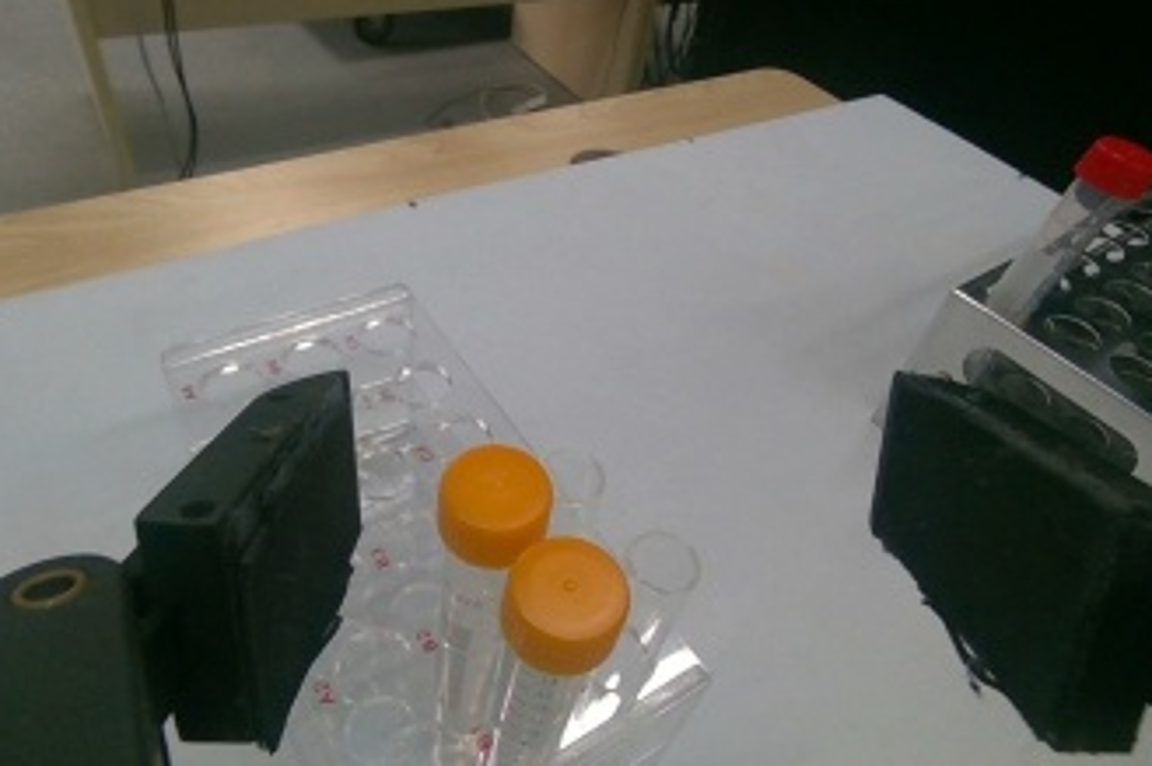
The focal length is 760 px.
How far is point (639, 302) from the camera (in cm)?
37.3
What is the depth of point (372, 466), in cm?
20.1
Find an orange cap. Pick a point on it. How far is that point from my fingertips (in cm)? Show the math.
Where the fingertips would meet: pixel (608, 452), depth ≈ 11.2 cm
Orange cap: pixel (568, 596), depth ≈ 12.3 cm
Ahead = object depth − fingertip depth = 12.3 − 11.2 = 1.1 cm
Right of the fingertips ≈ -0.5 cm
Down from the fingertips ≈ 2.4 cm
Straight-line distance = √(ahead² + right² + down²) = √(1.1² + (-0.5)² + 2.4²) = 2.7 cm
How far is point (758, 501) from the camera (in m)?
0.295
